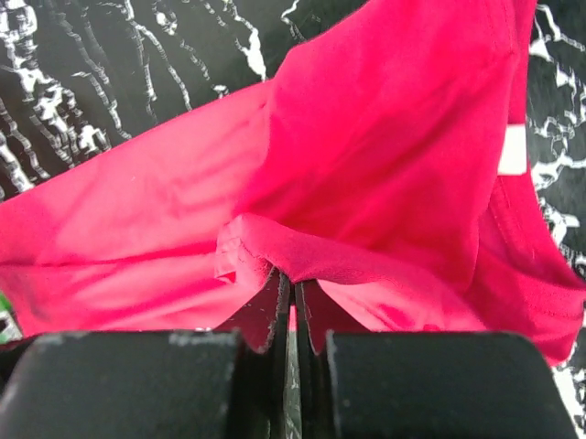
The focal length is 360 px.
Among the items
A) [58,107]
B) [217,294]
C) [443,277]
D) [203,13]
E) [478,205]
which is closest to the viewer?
[478,205]

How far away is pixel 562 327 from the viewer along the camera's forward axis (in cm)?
21.1

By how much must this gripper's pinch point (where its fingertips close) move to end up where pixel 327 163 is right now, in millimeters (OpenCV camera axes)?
(22, -60, 93)

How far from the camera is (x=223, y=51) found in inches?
10.14

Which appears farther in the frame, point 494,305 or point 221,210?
point 221,210

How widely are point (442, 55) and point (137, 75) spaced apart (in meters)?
0.234

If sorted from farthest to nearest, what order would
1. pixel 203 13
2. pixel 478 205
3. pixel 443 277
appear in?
pixel 203 13 > pixel 443 277 > pixel 478 205

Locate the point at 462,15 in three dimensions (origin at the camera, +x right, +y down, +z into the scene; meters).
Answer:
(0.086, -0.108, 0.184)

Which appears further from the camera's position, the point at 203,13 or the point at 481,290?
the point at 203,13

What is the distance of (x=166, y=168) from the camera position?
307 mm

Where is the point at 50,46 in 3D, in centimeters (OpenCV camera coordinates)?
(-22.1, -16.0, 31.9)

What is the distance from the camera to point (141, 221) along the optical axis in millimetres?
334

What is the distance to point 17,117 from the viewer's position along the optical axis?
0.365 metres

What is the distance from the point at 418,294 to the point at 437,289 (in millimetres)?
20

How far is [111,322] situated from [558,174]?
414 millimetres

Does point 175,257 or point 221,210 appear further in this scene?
point 175,257

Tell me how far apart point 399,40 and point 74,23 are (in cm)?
27.4

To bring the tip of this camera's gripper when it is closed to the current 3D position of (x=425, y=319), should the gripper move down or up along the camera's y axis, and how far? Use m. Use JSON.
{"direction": "down", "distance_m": 0.038}

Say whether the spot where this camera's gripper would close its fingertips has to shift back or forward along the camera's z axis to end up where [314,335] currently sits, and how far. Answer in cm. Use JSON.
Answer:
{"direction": "back", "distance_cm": 7.0}

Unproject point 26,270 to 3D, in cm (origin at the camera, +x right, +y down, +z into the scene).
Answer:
(-32.6, 5.7, 42.7)

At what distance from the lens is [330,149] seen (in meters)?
0.238

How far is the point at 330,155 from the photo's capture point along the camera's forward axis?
0.239 m

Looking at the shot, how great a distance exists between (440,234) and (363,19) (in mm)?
135

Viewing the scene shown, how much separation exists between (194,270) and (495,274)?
0.234 metres

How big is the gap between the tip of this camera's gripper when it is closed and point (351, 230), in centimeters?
10.5

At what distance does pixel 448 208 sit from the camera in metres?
0.217

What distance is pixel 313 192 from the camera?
0.252 m
